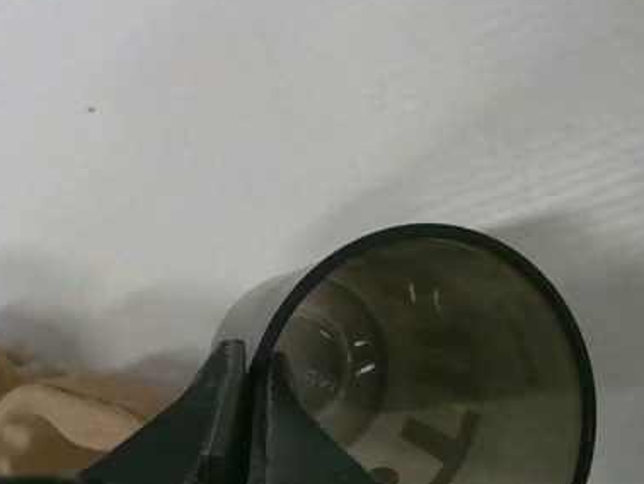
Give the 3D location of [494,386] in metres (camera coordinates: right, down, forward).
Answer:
(0.045, 0.038, 0.176)

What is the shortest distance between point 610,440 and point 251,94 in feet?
0.563

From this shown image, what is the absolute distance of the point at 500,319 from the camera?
0.568 ft

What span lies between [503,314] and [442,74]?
0.290 ft

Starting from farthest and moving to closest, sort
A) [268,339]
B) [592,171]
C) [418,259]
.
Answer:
[592,171]
[418,259]
[268,339]

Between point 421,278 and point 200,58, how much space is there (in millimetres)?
142

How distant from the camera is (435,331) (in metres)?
0.187

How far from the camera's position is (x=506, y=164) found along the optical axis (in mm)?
214

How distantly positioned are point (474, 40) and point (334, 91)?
0.051 m

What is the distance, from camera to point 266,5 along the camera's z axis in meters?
0.254

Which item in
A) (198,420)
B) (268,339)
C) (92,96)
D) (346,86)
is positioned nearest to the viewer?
(198,420)

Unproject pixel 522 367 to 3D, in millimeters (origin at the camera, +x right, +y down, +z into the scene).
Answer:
(50, 32, 171)

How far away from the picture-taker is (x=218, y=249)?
270 millimetres

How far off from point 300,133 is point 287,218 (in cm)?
3.2

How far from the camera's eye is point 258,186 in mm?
259

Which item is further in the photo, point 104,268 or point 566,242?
point 104,268

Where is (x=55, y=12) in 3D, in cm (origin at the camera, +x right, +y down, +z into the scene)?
(-12.4, -10.7, 31.0)

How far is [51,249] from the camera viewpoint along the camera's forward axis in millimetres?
320

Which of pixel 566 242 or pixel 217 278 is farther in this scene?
pixel 217 278

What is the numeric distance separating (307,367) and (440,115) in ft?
0.303

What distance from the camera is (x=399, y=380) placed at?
0.195 meters

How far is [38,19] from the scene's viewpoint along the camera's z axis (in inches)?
12.42

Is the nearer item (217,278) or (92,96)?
(217,278)
